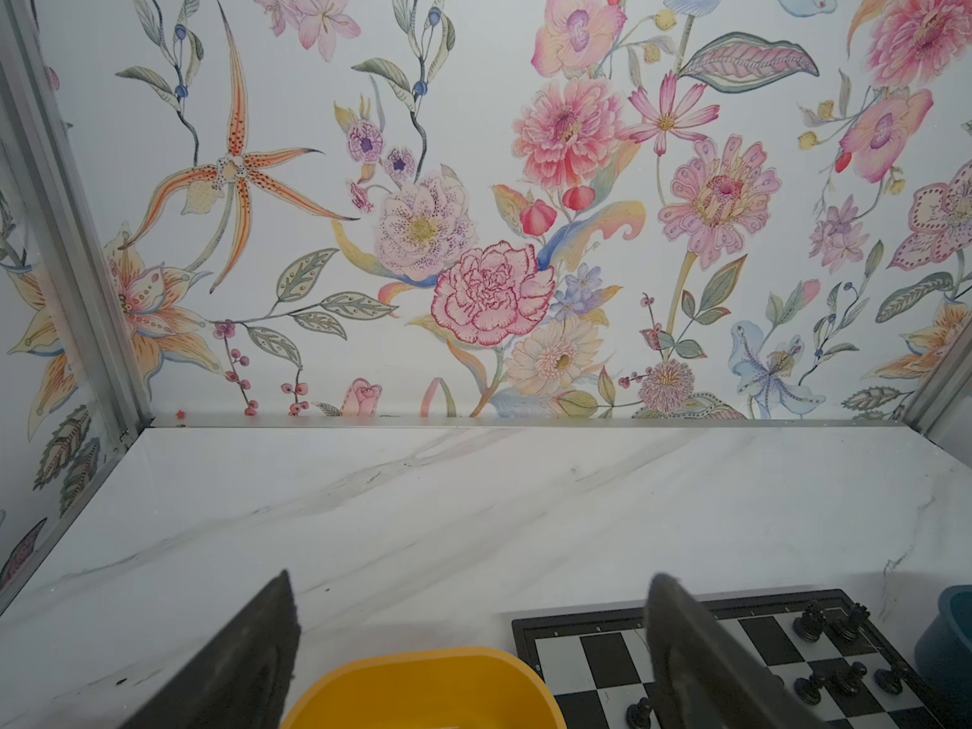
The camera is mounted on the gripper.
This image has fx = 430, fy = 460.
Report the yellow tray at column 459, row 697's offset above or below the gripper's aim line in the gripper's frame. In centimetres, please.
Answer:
Go 22.9 centimetres down.
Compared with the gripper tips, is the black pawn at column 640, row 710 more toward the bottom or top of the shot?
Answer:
The black pawn at column 640, row 710 is closer to the bottom edge than the gripper tips.
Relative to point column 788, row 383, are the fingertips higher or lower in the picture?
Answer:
The fingertips are lower in the picture.
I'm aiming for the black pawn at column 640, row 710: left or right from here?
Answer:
Right, judging by the image.
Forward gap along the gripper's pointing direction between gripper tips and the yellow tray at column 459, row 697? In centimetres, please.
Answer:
Something like 9.8 centimetres.
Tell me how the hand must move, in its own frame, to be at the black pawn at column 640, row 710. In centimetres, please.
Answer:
The gripper should go 11.6 centimetres right, 24.0 centimetres down and 9.5 centimetres forward.
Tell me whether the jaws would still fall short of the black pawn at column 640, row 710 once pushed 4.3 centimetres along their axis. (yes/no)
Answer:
Yes.
